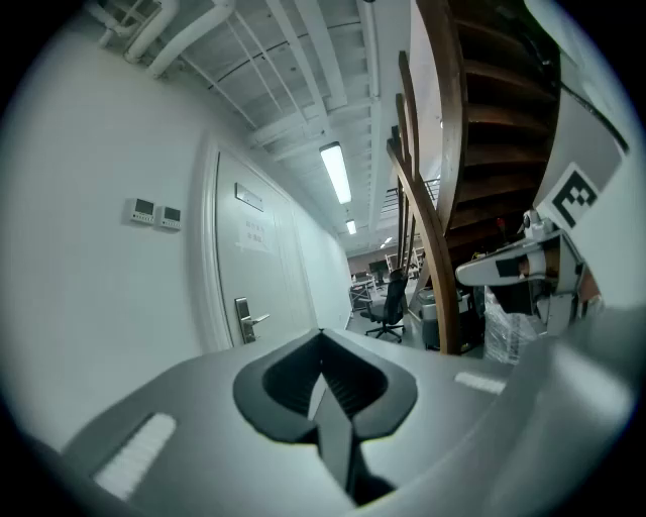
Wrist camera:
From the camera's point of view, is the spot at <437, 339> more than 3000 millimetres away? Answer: No
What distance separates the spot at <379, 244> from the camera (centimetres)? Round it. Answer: 428 centimetres
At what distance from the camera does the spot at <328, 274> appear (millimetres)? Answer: 2386 millimetres
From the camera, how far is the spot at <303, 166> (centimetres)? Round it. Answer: 169 centimetres
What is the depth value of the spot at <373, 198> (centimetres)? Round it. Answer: 251 centimetres
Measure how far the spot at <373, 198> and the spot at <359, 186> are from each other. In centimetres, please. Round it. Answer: 34 centimetres
